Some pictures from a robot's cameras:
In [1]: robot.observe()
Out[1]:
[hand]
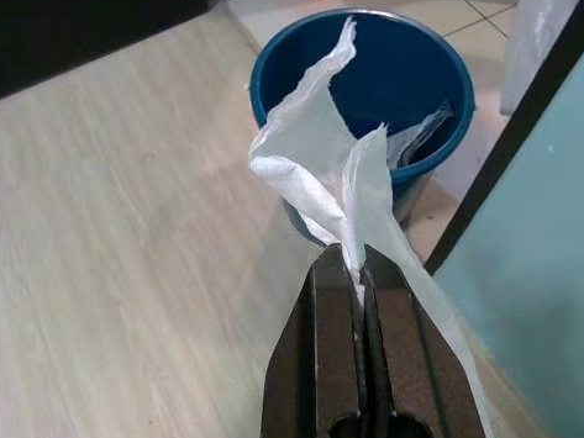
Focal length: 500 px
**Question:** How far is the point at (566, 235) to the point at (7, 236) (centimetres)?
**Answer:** 84.0

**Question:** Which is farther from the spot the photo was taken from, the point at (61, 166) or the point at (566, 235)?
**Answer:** point at (61, 166)

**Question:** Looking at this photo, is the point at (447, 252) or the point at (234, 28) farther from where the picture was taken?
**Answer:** point at (234, 28)

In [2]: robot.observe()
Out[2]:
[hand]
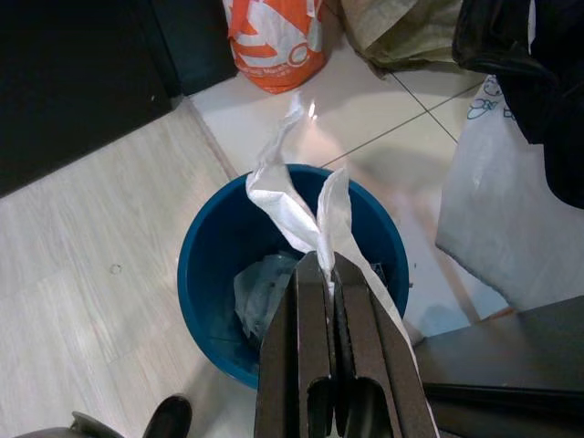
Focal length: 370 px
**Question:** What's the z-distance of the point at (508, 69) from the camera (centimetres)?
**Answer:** 36.2

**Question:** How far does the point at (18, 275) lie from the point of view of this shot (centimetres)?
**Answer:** 75.3

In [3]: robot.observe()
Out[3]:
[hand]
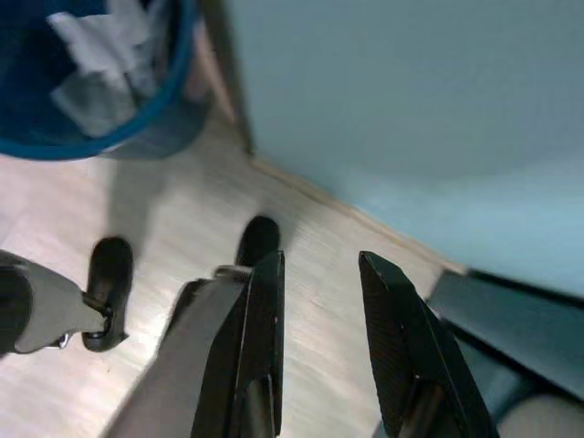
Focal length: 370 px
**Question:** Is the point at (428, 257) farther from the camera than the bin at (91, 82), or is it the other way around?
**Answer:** point at (428, 257)

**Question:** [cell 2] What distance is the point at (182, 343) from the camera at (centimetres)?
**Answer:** 69.7

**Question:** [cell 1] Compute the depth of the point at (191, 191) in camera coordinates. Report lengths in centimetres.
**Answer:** 90.1

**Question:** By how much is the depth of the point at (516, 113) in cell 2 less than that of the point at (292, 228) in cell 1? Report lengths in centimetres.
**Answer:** 44.8

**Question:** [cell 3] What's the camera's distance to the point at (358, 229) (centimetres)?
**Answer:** 65.6

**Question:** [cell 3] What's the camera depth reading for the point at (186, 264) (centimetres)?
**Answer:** 63.4

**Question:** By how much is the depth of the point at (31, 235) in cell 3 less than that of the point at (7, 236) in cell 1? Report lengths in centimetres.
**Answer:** 26.0

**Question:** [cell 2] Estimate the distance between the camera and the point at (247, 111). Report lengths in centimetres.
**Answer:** 91.8

